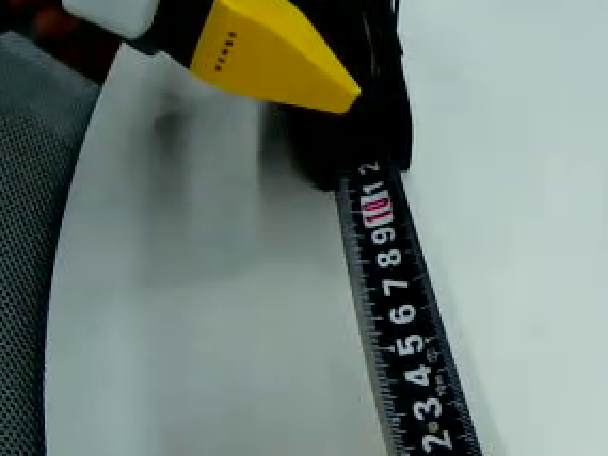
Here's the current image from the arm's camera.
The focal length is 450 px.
Between the surface at (521, 3) and the surface at (265, 122), the distance is 15.3 cm.
Measured point to point, the surface at (521, 67) and the surface at (82, 258) are 23.5 cm apart.
From the camera's viewpoint, the farther of the surface at (374, 278) and the surface at (521, 3) is the surface at (521, 3).
